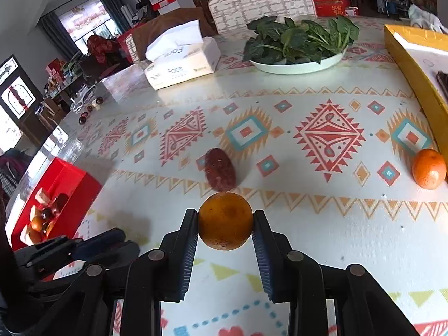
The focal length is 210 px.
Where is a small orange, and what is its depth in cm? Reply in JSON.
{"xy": [225, 217], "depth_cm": 10.4}
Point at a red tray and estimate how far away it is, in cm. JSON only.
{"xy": [61, 177], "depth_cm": 36.0}
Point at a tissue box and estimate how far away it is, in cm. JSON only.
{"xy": [185, 63], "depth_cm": 35.4}
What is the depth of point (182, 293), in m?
0.066
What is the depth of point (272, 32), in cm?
26.8
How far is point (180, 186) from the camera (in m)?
0.217
